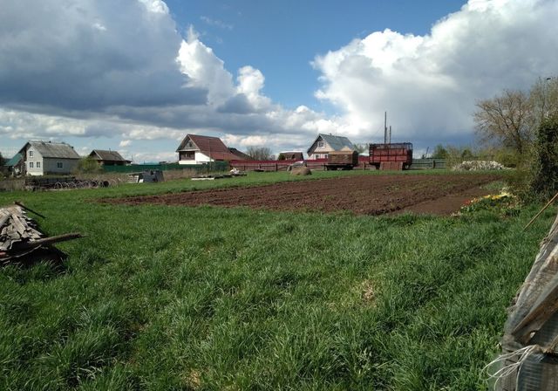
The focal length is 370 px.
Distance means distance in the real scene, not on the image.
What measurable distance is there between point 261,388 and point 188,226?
6759mm

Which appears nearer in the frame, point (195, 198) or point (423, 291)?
point (423, 291)

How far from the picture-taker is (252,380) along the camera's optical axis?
2.76 metres

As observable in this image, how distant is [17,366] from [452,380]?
3.30m

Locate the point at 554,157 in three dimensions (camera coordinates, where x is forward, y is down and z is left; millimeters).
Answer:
(10148, -1031, -7499)

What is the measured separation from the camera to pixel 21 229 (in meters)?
5.52

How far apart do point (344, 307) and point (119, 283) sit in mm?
3054

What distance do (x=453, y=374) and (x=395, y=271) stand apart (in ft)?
6.24

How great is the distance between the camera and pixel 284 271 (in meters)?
4.95

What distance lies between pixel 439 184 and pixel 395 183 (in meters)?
2.85

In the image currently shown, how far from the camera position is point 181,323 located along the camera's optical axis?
371 centimetres

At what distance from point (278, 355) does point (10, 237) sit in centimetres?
452

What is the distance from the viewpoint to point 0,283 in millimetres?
4590

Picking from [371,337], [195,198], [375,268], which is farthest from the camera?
[195,198]

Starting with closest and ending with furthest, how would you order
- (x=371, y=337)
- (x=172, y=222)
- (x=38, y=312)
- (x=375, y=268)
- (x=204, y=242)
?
(x=371, y=337) < (x=38, y=312) < (x=375, y=268) < (x=204, y=242) < (x=172, y=222)

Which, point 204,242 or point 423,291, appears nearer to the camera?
point 423,291

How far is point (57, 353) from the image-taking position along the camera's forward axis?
3.10m

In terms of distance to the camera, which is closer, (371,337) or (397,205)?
(371,337)

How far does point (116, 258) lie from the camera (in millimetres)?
6273

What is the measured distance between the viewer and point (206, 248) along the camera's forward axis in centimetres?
690

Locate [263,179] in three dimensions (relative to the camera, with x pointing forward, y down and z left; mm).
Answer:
(32750, -1414, 1338)

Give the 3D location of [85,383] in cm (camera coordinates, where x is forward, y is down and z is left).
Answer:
(277, 139, 143)

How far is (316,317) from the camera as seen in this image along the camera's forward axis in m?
3.60
